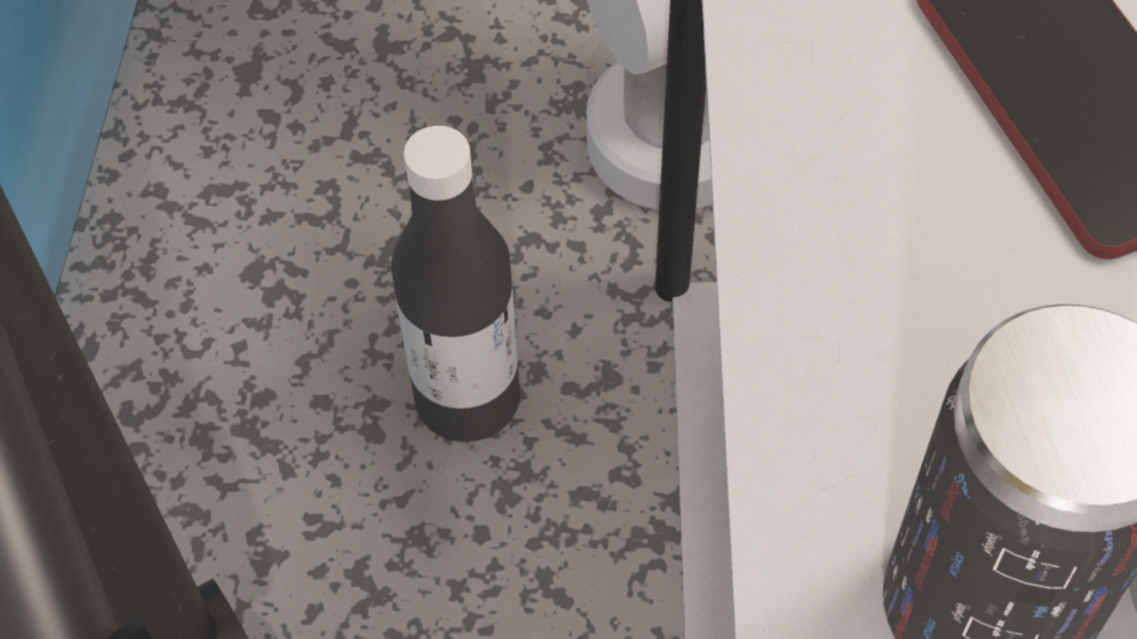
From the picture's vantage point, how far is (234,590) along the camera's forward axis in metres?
0.973

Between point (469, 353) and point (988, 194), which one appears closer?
point (988, 194)

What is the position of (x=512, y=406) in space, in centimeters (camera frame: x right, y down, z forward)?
(-3.1, 4.9, 101.5)

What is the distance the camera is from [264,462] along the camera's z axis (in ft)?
3.322

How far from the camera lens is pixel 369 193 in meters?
1.106

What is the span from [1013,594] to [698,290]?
542 mm

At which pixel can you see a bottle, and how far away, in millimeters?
(454,295), 893 millimeters

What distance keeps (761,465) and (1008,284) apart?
0.124m

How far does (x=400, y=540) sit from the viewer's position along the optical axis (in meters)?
0.987

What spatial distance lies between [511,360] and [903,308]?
0.327 m

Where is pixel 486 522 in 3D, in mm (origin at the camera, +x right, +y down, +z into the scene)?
(-45, 110, 992)

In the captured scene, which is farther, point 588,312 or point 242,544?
point 588,312

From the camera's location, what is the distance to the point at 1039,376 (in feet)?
1.658

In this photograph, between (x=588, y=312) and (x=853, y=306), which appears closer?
(x=853, y=306)

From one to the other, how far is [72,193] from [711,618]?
511 millimetres

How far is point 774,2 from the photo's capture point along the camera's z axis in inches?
30.26

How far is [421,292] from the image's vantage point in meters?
0.895

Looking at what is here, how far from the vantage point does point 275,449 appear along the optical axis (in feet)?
3.336
